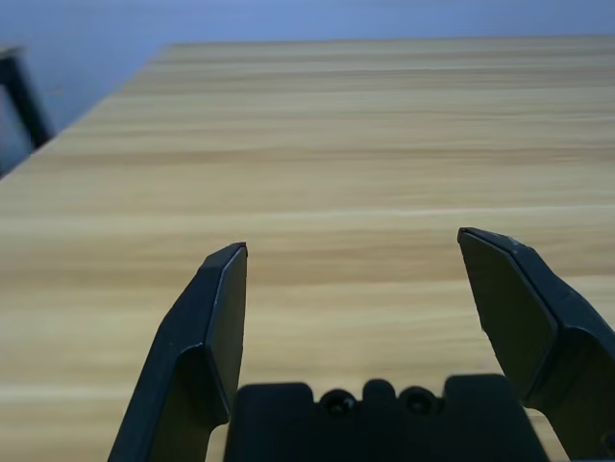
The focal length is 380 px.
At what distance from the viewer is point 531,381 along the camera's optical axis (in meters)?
0.082

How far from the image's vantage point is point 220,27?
70.1 centimetres

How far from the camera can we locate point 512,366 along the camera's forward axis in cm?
9.0

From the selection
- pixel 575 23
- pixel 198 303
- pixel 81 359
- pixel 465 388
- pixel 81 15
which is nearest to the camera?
pixel 465 388

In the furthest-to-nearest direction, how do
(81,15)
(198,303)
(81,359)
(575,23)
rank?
(81,15), (575,23), (81,359), (198,303)

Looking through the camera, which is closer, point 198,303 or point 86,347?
point 198,303

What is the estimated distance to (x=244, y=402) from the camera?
62mm

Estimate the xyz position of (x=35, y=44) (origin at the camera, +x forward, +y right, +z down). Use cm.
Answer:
(75.4, -54.4, -37.5)

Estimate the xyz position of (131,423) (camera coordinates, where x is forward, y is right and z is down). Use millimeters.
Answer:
(62, -29, 32)

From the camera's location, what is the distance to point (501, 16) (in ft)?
2.119

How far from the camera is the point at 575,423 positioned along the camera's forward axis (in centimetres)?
7.5

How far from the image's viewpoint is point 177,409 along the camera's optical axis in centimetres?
7.0

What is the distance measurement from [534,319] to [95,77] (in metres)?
0.916

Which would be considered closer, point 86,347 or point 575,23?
point 86,347

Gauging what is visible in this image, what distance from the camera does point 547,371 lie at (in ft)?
0.258

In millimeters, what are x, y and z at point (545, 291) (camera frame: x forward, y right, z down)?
(82, 52, 13)

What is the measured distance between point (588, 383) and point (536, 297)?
18mm

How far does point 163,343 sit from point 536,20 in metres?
0.804

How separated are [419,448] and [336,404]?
0.015 metres

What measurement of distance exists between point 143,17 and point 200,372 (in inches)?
31.93

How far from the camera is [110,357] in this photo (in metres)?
0.199

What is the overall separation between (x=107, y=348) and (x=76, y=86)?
795 mm
